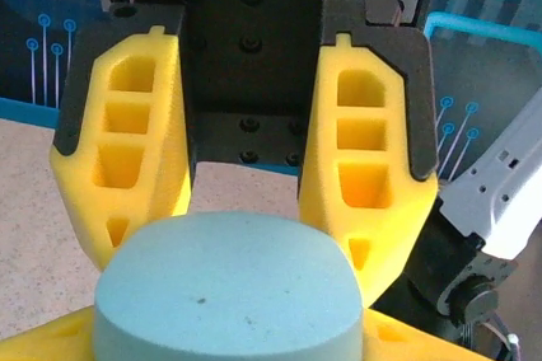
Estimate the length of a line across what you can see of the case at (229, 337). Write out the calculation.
Physical size ≈ 3.5 cm
Endpoints: (92, 337), (363, 337)
Size in pixels = 363 − 92 = 271 px
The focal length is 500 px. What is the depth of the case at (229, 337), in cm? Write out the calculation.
Depth = focal length × physical size ÷ size in pixels = 500 × 3.5 ÷ 271 = 6.5 cm
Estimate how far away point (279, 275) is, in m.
0.071
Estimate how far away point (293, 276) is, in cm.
7.1
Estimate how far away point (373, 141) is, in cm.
11.0
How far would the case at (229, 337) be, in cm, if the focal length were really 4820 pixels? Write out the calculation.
Depth = focal length × physical size ÷ size in pixels = 4820 × 3.5 ÷ 271 = 62.3 cm
